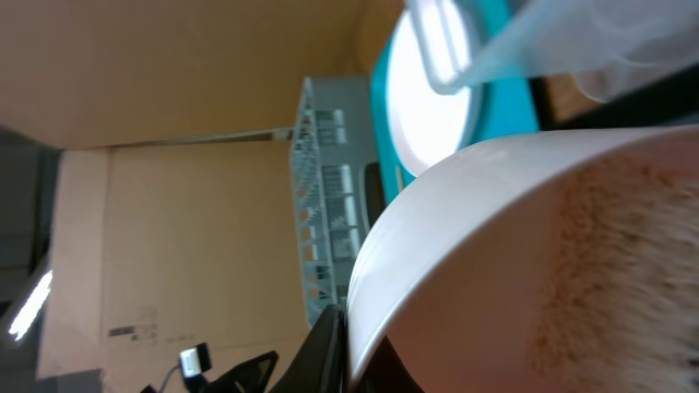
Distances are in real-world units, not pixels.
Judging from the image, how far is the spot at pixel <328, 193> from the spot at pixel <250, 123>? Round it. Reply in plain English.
Roughly 49 centimetres in a straight line.
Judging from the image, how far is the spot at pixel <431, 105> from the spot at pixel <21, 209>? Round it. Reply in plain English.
Roughly 336 centimetres in a straight line.
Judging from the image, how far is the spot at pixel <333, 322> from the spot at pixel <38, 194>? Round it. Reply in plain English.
Roughly 347 centimetres in a straight line.
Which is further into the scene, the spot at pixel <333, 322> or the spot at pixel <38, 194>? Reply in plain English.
The spot at pixel <38, 194> is deeper.
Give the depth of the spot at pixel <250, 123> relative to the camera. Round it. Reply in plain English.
95 centimetres.
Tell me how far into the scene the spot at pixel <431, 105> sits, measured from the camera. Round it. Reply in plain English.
Approximately 38 centimetres.
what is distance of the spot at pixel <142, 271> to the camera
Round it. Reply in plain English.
The camera is 103 centimetres from the spot at pixel <142, 271>.
